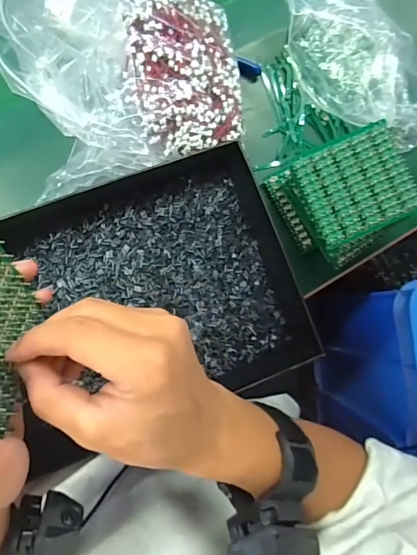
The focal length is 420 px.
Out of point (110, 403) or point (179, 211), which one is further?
point (179, 211)

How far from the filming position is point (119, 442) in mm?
212

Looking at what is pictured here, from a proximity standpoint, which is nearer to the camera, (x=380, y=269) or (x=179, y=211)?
(x=179, y=211)

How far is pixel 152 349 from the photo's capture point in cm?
19.7

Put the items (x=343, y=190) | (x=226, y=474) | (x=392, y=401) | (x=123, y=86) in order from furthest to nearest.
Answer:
(x=392, y=401), (x=343, y=190), (x=123, y=86), (x=226, y=474)

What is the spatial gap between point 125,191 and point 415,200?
0.798ft

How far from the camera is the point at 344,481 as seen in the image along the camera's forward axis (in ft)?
1.032

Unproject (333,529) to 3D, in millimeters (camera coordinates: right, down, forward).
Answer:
(84, 170, 307)

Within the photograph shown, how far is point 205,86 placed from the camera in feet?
1.134

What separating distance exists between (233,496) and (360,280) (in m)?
0.553

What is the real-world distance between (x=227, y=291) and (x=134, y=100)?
0.579ft

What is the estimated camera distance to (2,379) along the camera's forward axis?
0.221 m

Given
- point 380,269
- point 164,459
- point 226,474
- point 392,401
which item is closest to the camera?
point 164,459

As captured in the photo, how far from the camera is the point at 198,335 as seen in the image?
1.182ft

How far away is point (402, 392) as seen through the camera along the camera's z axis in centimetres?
52.2

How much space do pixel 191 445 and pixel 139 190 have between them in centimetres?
21.4

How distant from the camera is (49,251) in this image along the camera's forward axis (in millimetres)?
348

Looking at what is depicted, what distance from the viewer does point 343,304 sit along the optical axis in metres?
0.758

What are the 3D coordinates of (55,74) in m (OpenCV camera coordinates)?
(-0.117, -0.155, 0.306)

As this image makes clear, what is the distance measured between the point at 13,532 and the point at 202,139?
31.4cm

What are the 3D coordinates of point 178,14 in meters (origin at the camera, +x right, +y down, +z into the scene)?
(-0.025, -0.219, 0.332)

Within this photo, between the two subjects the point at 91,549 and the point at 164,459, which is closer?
the point at 164,459

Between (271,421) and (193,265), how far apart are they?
14.3cm
